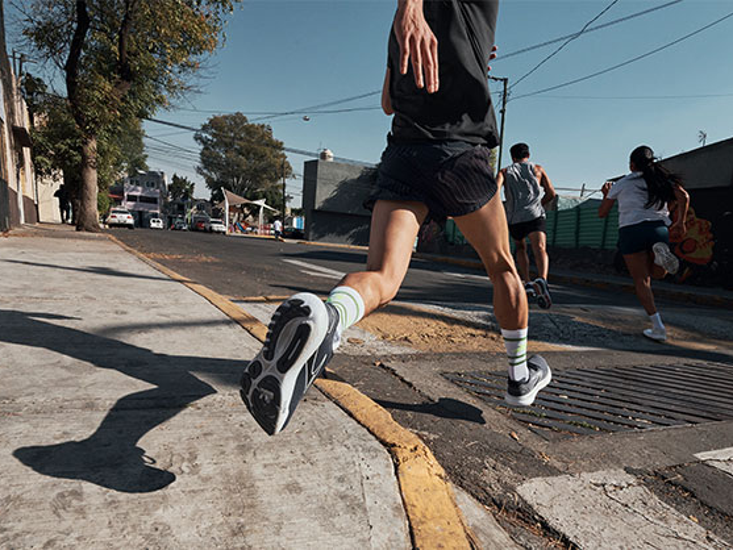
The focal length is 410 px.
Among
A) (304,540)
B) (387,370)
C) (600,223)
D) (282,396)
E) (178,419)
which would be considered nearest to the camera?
(304,540)

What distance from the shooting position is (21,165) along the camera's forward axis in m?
16.0

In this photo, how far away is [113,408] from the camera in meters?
1.29

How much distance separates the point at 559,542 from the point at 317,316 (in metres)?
0.81

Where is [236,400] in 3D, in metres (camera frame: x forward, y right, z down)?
(1.46, -0.47, 0.45)

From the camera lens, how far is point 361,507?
975 mm

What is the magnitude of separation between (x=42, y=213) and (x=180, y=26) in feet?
70.6

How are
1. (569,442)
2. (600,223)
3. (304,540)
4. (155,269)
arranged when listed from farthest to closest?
(600,223)
(155,269)
(569,442)
(304,540)

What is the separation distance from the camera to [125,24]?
519 inches

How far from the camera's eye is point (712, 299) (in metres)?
8.26

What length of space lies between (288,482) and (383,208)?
0.96 meters

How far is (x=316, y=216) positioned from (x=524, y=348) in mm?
30054

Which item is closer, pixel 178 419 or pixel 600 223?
pixel 178 419

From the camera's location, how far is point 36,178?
2143cm

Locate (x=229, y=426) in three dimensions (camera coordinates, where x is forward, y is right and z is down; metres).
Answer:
(1.27, -0.43, 0.48)

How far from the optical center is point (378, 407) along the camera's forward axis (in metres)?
1.51

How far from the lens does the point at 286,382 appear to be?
1048 millimetres

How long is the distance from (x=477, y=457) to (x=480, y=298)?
4.54 m

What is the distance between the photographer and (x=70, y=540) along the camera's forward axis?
2.57ft

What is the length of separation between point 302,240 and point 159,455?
32084 mm

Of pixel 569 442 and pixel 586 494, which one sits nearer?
pixel 586 494

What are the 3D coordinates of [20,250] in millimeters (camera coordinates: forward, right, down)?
(5959, -5178, -365)

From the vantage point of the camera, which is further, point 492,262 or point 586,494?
point 492,262
